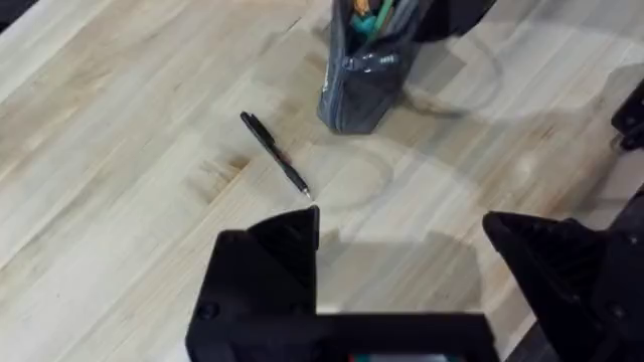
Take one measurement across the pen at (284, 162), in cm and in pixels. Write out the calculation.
Actual span ≈ 13.5 cm
Edge pixels: (243, 111), (310, 194)
Span in the image = √((310 − 243)² + (194 − 111)²) = 107 px
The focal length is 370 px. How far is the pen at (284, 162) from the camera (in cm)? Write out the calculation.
Distance = focal length × actual span / span in the image = 370 × 13.5 / 107 = 46.7 cm
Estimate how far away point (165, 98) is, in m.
0.473
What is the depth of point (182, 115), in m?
0.467
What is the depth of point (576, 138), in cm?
42.6
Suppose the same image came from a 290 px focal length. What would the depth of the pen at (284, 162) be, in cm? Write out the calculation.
Distance = focal length × actual span / span in the image = 290 × 13.5 / 107 = 36.6 cm
